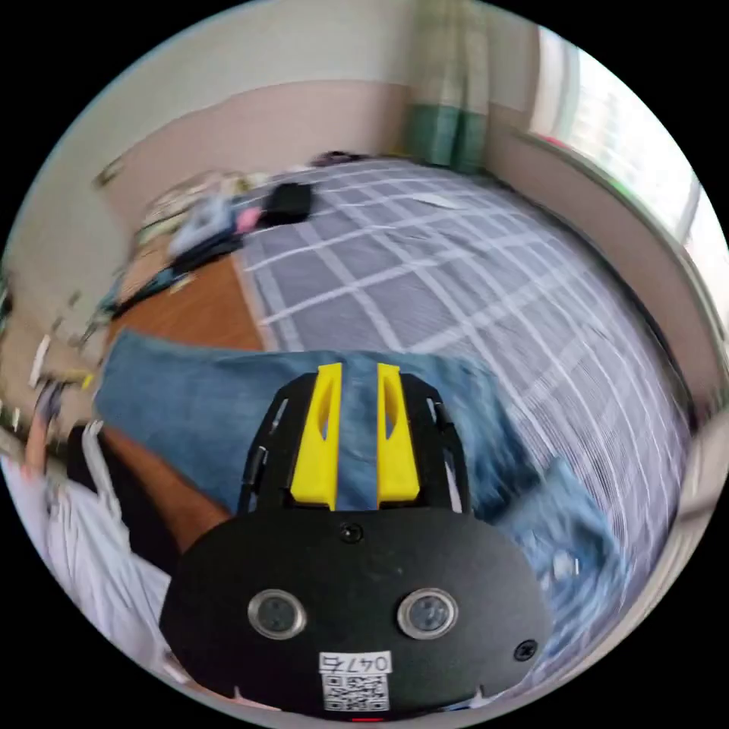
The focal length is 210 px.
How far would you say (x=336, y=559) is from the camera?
0.128 ft

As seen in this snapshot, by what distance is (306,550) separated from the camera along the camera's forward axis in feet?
0.132

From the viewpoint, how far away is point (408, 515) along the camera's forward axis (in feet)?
0.158

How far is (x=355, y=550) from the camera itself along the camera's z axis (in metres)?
0.041

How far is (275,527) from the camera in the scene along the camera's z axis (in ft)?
0.145

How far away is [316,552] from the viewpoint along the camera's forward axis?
0.040 metres
